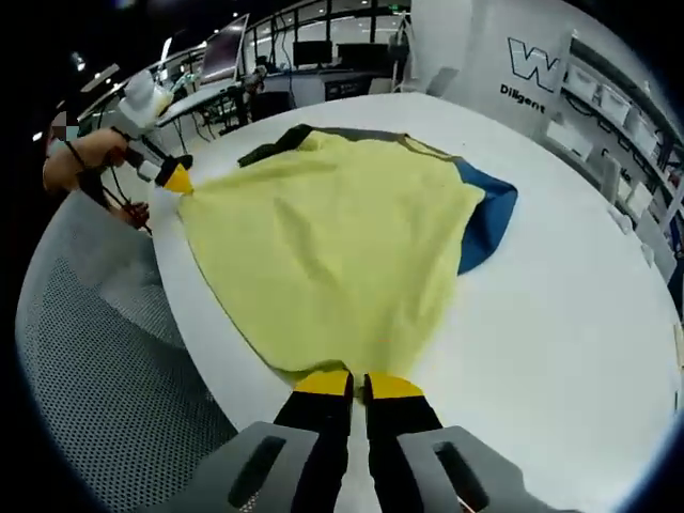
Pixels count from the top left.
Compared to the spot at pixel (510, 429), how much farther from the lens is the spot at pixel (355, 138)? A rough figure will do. 26 cm
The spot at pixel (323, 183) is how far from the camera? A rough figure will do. 28 cm
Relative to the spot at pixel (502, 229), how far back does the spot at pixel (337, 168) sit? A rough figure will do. 7 cm
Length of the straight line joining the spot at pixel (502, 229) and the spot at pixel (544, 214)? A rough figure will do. 17 cm
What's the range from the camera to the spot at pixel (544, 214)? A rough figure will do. 28 cm
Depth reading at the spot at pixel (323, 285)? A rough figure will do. 19 cm
